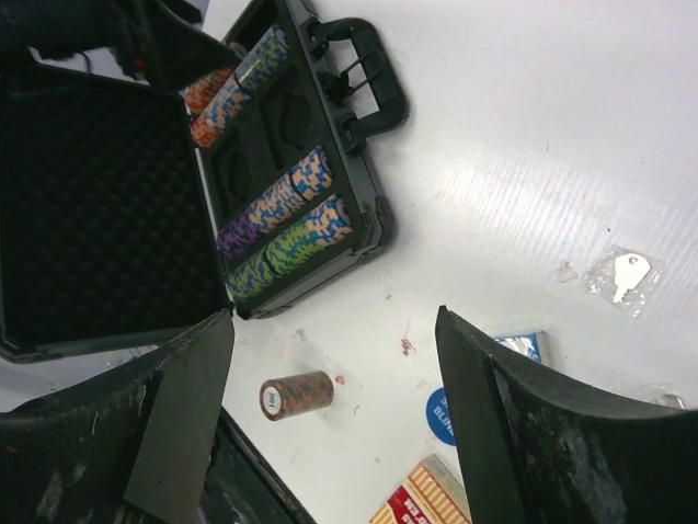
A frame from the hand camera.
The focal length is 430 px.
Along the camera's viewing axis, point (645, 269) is 0.279 m out.
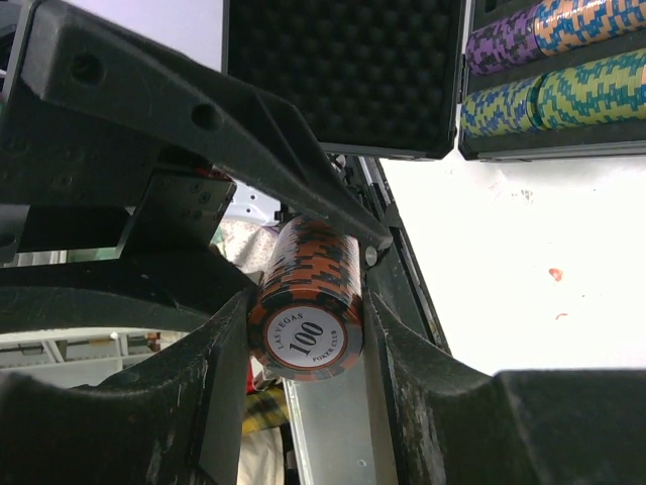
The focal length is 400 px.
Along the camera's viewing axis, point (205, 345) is 0.092 m out.
